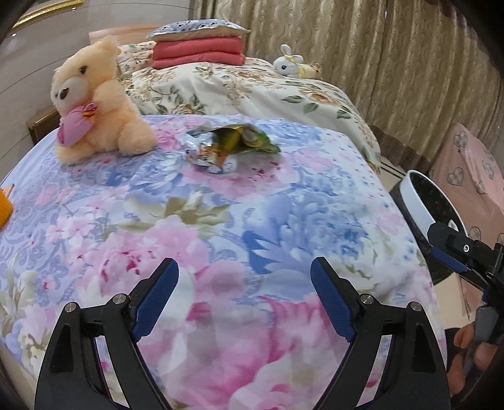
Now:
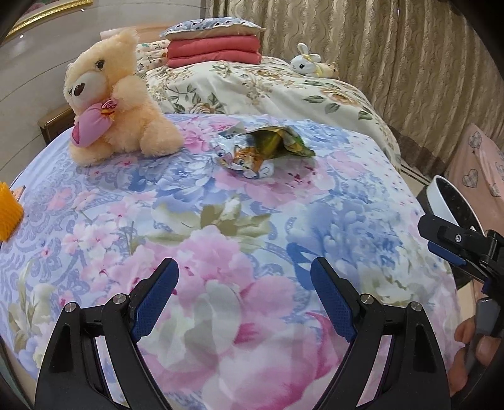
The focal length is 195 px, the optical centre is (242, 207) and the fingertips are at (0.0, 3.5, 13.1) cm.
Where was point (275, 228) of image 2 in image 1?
[233, 218]
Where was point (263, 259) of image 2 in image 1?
[219, 245]
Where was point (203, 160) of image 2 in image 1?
[174, 158]
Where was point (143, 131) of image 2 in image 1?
[120, 132]
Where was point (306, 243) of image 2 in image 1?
[262, 232]
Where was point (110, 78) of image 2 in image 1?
[92, 82]
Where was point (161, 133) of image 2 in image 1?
[135, 133]
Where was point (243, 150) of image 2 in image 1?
[207, 147]
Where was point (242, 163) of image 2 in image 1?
[206, 159]
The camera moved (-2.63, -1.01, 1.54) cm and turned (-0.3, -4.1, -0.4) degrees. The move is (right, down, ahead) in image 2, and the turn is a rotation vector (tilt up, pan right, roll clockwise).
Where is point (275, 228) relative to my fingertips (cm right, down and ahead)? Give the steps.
In image 1: (233, 218)
Lens distortion: small
Without the rotation = (233, 218) rotated by (0.3, 4.1, 0.4) degrees = (247, 217)
Parallax in x = 247 − 275 = -28 px
Pixels from centre = 247 − 242 = 5 px
Depth = (focal length × move right − pixels from centre × move ahead) ÷ parallax = (195 × (-2.63) − 5 × 1.54) ÷ (-28) = (-512.85 − 7.7) ÷ (-28) = -520.55 ÷ (-28) = 18.6 cm
Right of the camera = (x − centre x) × depth ÷ focal length = (275 − 242) × 18.6 ÷ 195 = 3.1 cm
Down from the camera = (y − centre y) × depth ÷ focal length = (228 − 207) × 18.6 ÷ 195 = 2.0 cm
From the fingertips = (right, down, depth) − fingertips = (3.1, 2.0, 18.6) − (0.0, 3.5, 13.1) = (3.1, -1.5, 5.5) cm
Would closing now pinch that exact spot? no
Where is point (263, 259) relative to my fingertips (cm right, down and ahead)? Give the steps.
In image 1: (219, 245)
Lens distortion: small
Without the rotation = (219, 245) rotated by (0.3, 4.1, 0.4) degrees = (233, 244)
Parallax in x = 233 − 263 = -30 px
Pixels from centre = 233 − 242 = -9 px
Depth = (focal length × move right − pixels from centre × move ahead) ÷ parallax = (195 × (-2.63) − (-9) × 1.54) ÷ (-30) = (-512.85 − (-13.86)) ÷ (-30) = -498.99 ÷ (-30) = 16.6 cm
Right of the camera = (x − centre x) × depth ÷ focal length = (263 − 242) × 16.6 ÷ 195 = 1.8 cm
Down from the camera = (y − centre y) × depth ÷ focal length = (259 − 207) × 16.6 ÷ 195 = 4.4 cm
From the fingertips = (right, down, depth) − fingertips = (1.8, 4.4, 16.6) − (0.0, 3.5, 13.1) = (1.8, 0.9, 3.5) cm
Would closing now pinch that exact spot? no
